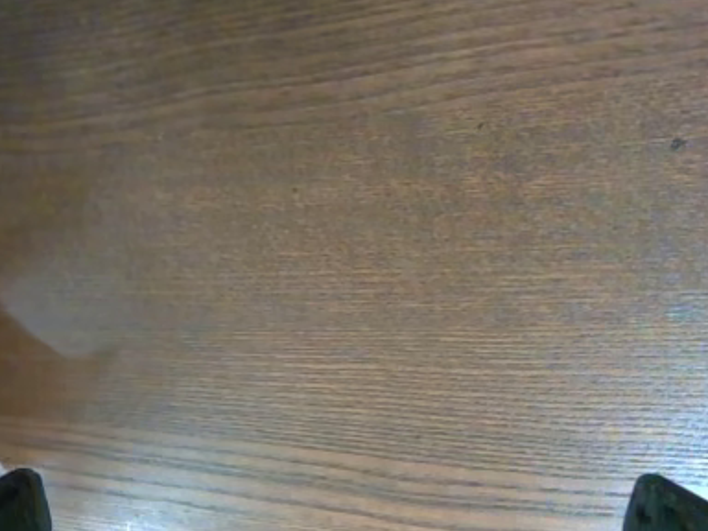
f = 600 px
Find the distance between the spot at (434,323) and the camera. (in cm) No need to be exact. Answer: Roughly 23 centimetres from the viewpoint.
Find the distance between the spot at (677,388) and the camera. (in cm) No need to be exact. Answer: Roughly 21 centimetres from the viewpoint.
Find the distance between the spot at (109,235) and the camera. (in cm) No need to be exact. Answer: Roughly 27 centimetres from the viewpoint.
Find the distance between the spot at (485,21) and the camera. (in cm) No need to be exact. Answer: Roughly 22 centimetres from the viewpoint.
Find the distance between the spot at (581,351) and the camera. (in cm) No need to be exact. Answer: Roughly 22 centimetres from the viewpoint.
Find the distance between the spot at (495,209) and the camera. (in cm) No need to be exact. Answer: Roughly 22 centimetres from the viewpoint.
